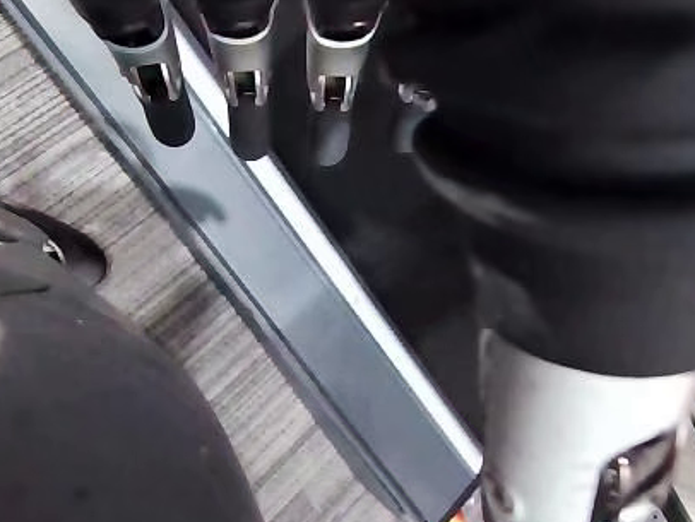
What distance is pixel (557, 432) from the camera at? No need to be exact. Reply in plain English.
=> Pixel (557, 432) is at a depth of 8 cm.
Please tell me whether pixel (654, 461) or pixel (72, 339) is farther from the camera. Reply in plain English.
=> For pixel (654, 461) versus pixel (72, 339), the deeper object is pixel (72, 339).
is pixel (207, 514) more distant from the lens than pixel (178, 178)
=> no
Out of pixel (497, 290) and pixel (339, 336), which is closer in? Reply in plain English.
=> Between pixel (497, 290) and pixel (339, 336), the one more in the foreground is pixel (497, 290).
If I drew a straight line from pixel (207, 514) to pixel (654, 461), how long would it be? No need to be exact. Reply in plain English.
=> In the real scene, pixel (207, 514) and pixel (654, 461) are separated by 8 cm, point to point.
